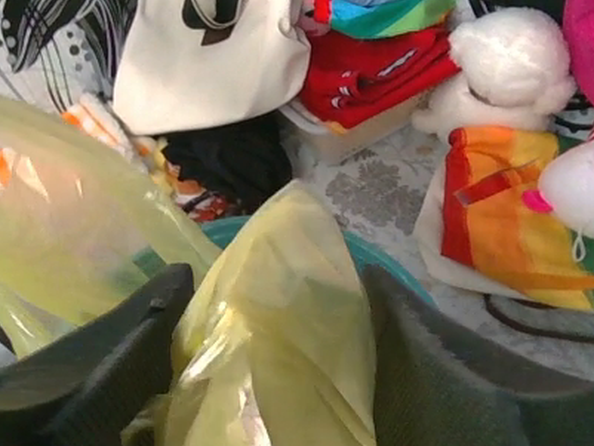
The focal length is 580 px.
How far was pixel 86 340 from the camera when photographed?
0.330ft

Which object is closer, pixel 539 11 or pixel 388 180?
pixel 539 11

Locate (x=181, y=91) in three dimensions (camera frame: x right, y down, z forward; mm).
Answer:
(-154, -175, 754)

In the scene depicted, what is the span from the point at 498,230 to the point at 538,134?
15.0cm

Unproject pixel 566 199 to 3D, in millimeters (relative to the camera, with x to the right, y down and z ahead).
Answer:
(281, -25, 610)

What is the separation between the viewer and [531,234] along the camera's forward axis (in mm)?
630

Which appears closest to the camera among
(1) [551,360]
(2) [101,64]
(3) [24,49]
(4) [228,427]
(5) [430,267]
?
(4) [228,427]

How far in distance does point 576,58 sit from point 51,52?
0.647 meters

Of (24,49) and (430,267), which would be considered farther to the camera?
(24,49)

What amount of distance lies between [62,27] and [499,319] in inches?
25.83

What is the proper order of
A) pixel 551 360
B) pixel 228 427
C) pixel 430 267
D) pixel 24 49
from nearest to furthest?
pixel 228 427, pixel 551 360, pixel 430 267, pixel 24 49

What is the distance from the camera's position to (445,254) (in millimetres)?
638

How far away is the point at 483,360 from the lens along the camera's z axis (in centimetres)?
8.9

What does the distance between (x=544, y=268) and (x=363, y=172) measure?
0.863 ft

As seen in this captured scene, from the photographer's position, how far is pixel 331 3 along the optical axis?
0.696 m

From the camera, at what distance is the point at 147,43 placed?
0.767m

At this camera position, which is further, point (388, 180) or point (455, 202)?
point (388, 180)

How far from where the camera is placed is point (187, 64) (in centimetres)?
76.1

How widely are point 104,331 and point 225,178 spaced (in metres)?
0.622

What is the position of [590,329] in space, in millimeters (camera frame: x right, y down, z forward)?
(302, 110, 606)

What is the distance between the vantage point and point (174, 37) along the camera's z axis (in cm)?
76.5

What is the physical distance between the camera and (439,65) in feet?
2.296

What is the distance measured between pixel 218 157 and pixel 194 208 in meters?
0.073
